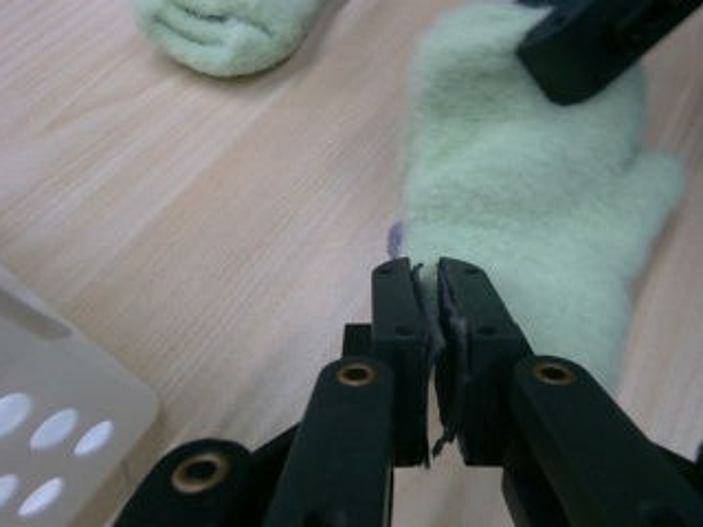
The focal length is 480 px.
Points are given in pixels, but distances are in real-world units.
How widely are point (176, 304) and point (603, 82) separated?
13.4 cm

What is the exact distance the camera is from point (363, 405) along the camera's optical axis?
0.063 metres

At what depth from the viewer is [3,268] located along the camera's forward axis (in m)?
0.167

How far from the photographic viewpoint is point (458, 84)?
112 mm

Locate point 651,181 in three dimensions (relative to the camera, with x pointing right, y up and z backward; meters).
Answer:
(0.080, 0.022, -0.121)

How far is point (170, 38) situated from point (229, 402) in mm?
149

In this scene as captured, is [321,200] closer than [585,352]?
No

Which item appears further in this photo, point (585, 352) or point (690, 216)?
point (690, 216)

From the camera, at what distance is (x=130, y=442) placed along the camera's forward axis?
5.13 inches

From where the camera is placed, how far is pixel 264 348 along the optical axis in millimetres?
146

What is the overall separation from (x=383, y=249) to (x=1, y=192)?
144 millimetres

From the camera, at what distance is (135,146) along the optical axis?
0.191 metres

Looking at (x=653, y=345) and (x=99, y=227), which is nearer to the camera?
(x=653, y=345)

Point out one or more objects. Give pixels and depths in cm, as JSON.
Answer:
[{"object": "mitten", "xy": [526, 207], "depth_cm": 10.5}]

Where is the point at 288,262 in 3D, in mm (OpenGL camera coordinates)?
(-20, 0, -160)

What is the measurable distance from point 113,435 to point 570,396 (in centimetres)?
10.9

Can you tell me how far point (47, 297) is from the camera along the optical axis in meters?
0.161

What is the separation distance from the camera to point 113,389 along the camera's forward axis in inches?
4.43
